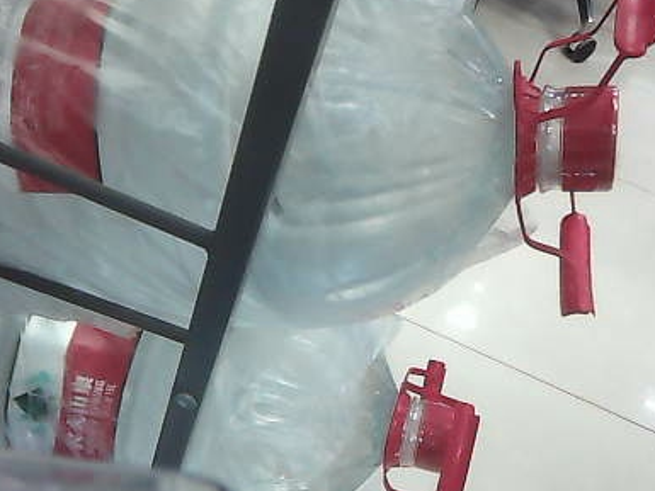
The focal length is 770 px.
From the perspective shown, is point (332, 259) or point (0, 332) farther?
point (0, 332)

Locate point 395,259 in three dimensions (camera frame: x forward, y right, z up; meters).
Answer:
(0.442, 0.039, -0.008)

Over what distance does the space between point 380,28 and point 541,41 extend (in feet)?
4.756

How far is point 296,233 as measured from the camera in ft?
1.373

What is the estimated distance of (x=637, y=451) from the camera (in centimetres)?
108.2

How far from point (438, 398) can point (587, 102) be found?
0.343 meters

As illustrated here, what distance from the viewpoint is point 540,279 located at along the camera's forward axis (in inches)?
49.86

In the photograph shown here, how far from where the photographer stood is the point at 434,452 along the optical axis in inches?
25.95

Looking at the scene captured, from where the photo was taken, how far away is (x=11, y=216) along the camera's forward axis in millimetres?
474

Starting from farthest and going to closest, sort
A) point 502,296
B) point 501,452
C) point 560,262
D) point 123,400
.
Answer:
point 502,296
point 501,452
point 123,400
point 560,262

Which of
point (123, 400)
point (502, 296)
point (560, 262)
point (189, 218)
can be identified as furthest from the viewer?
point (502, 296)

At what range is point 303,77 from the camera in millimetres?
298

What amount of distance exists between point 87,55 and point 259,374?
285 mm

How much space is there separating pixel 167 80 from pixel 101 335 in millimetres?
294

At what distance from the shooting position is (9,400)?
661 mm

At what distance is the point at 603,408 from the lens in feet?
3.667

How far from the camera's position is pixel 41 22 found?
0.459 metres

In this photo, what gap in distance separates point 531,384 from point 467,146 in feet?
2.498

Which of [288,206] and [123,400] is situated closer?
[288,206]

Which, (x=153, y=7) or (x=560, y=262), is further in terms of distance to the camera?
(x=560, y=262)

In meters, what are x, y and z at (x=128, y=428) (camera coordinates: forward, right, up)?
(0.633, -0.164, -0.151)

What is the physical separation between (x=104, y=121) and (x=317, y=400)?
0.303 m

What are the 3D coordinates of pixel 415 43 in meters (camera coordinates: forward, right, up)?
(0.420, 0.048, 0.109)
